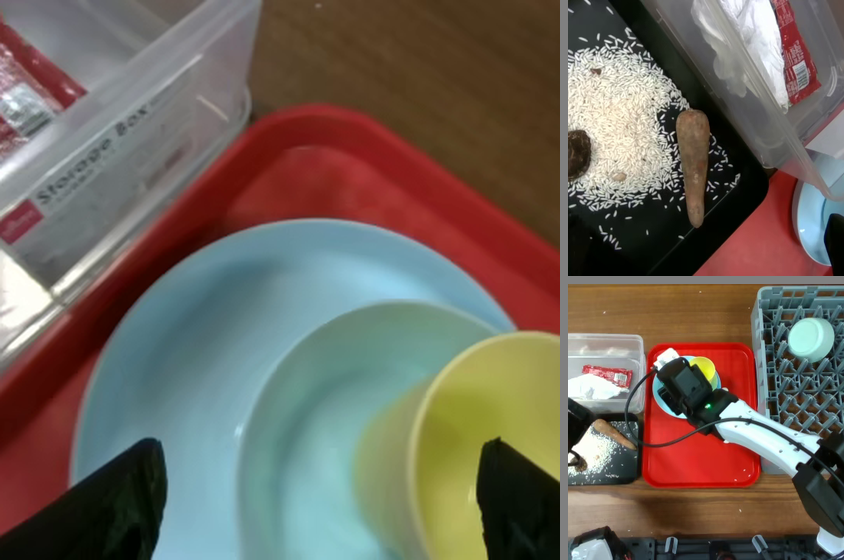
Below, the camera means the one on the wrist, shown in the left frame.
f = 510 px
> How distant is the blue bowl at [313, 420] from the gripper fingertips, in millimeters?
112
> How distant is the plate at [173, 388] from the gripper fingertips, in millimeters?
118
